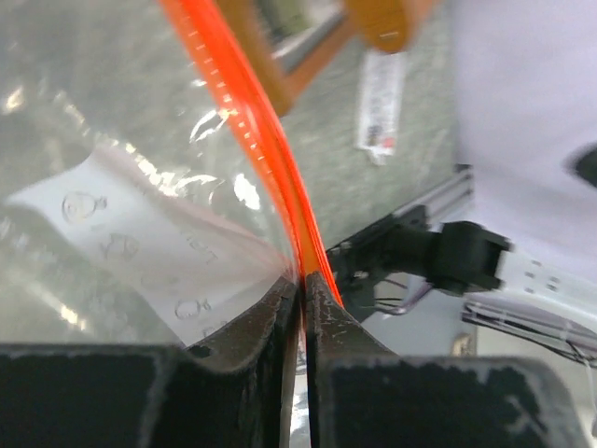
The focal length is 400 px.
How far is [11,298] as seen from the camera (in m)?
0.257

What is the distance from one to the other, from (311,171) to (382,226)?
154mm

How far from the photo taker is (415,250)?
0.510 meters

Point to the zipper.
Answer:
(246, 131)

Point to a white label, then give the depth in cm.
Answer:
[139, 243], 31.0 cm

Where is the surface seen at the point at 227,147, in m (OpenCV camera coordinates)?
(-0.061, -0.066, 0.349)

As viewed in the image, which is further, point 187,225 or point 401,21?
point 187,225

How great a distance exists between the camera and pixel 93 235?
0.287 metres

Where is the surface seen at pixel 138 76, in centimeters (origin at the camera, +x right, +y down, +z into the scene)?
(-11.5, -10.7, 29.5)

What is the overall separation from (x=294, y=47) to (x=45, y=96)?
7.97 inches

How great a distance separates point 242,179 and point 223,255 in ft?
0.226

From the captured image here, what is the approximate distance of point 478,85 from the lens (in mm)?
678

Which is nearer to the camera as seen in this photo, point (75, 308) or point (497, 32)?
point (75, 308)

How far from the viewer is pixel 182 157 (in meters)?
0.326

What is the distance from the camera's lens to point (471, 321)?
805mm

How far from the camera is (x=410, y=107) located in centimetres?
56.7

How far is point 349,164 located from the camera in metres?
0.481

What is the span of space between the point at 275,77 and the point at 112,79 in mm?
128
